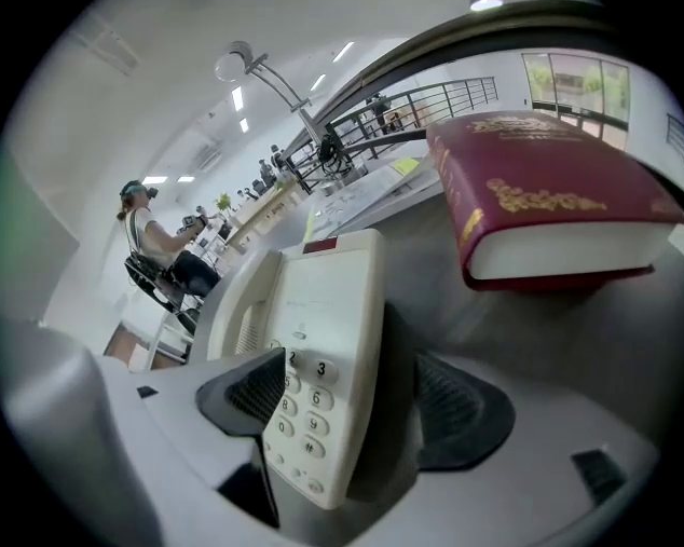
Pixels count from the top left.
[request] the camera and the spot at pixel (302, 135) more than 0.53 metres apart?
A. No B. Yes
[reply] B.
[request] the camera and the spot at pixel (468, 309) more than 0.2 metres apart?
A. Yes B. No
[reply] B.
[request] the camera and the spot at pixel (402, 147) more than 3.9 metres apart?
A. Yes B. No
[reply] B.
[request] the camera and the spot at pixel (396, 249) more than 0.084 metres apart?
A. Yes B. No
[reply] A.
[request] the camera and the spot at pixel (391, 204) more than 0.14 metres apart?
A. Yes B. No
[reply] A.
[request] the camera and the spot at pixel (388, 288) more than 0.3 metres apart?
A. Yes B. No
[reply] B.
